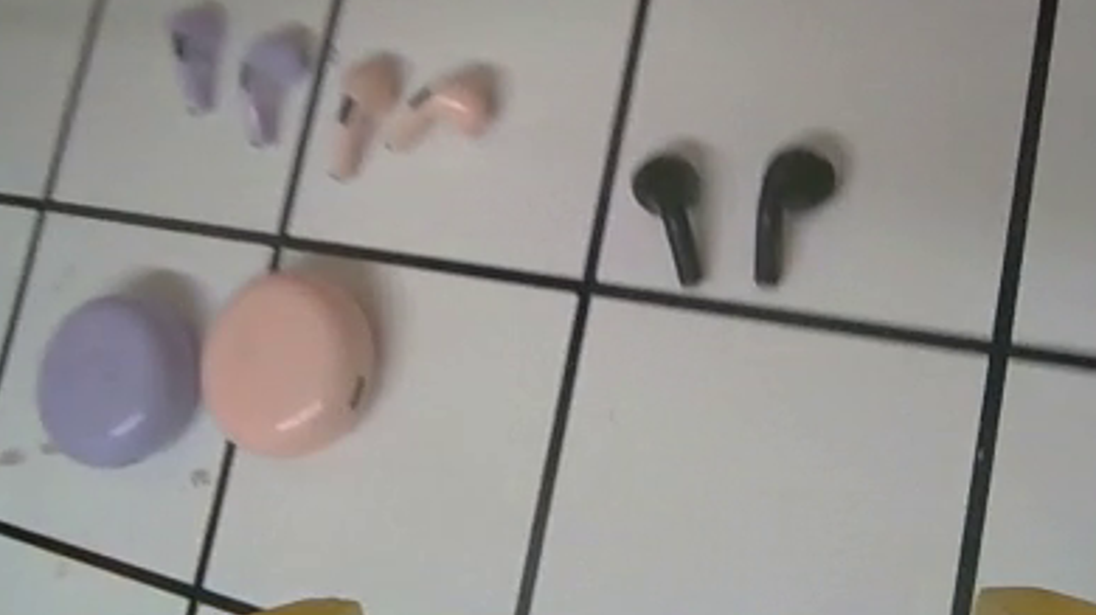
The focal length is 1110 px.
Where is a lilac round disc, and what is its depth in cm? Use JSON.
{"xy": [113, 377], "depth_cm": 30.8}
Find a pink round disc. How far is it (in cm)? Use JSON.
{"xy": [293, 358], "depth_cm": 28.5}
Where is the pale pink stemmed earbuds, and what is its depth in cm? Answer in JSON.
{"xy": [417, 108], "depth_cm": 29.6}
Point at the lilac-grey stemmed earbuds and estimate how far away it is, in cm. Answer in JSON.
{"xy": [279, 65], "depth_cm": 32.4}
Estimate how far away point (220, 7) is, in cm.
34.7
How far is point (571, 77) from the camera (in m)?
0.292
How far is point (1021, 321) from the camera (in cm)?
23.7
